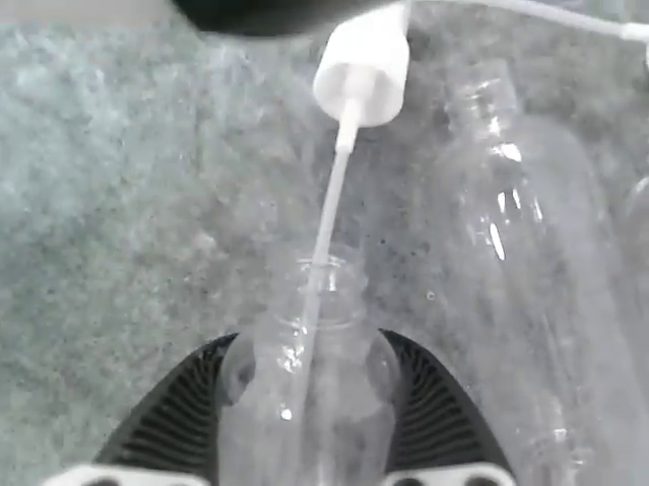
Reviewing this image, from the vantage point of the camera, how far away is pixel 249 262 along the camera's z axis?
0.147 m

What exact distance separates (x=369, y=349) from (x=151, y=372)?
0.074 m

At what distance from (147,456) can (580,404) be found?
135 millimetres

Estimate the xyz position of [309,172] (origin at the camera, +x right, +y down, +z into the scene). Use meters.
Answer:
(-0.005, -0.022, 0.145)

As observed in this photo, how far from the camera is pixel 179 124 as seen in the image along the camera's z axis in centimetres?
14.3

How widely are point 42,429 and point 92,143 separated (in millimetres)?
94

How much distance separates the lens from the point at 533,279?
0.500 feet

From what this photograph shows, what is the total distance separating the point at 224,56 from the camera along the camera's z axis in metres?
0.141

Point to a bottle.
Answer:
[314, 425]

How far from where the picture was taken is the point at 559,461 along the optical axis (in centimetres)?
14.8

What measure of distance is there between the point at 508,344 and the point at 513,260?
0.092 ft

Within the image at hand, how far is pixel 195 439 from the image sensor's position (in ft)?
0.294

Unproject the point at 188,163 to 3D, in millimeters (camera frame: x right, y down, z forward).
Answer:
(-42, -25, 144)

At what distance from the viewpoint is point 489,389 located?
0.150 m

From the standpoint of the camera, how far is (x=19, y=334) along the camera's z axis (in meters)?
0.148
